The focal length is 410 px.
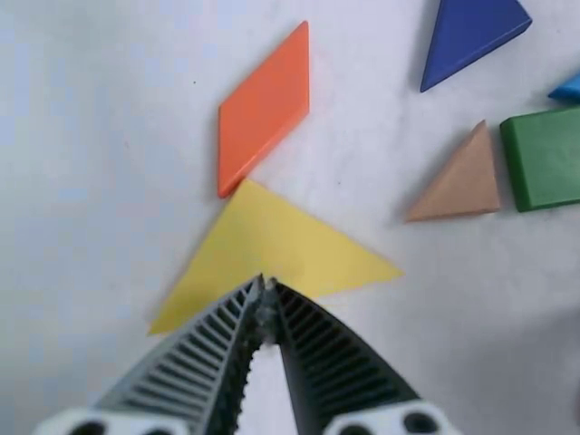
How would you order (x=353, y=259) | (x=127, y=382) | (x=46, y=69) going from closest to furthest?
(x=127, y=382) < (x=353, y=259) < (x=46, y=69)

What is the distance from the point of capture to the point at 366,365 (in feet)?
0.293

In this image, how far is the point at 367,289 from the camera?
0.151 m

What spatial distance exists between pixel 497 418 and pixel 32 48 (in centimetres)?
23.0

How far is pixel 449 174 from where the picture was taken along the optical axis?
0.147 meters

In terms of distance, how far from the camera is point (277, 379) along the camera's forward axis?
151mm

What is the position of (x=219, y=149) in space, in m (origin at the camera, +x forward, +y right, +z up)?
(0.151, -0.026, 0.026)

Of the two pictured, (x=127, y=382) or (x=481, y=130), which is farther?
(x=481, y=130)

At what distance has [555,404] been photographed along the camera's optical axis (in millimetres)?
145

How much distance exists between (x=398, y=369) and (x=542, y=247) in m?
0.068

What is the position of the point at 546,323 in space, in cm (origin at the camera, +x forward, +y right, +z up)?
(14.7, 9.2, -3.7)

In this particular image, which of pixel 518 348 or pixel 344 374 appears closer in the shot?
pixel 344 374

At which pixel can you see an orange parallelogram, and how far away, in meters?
[265,109], 0.151 meters

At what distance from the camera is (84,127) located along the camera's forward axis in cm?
16.4

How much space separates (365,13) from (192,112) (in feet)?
0.256

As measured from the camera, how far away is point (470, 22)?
148 millimetres

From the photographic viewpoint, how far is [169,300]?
0.149 meters

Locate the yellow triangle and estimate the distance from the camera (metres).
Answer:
(273,249), 0.146 metres

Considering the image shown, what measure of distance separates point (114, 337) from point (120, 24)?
0.407ft
